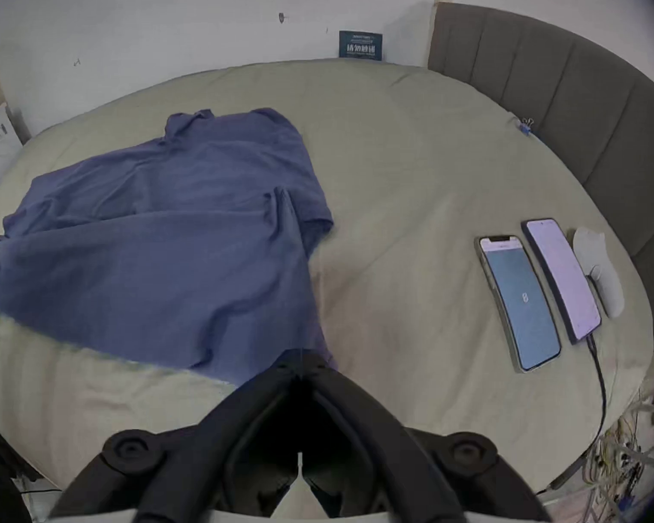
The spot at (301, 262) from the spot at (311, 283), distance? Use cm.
1.9 centimeters
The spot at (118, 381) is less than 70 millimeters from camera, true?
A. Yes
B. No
B. No
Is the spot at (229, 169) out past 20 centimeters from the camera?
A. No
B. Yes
B. Yes
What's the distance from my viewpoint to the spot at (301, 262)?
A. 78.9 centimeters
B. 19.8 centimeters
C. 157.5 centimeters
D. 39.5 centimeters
B. 19.8 centimeters
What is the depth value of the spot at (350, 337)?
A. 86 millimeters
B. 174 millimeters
B. 174 millimeters
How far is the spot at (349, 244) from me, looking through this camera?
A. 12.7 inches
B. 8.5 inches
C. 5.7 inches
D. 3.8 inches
B. 8.5 inches
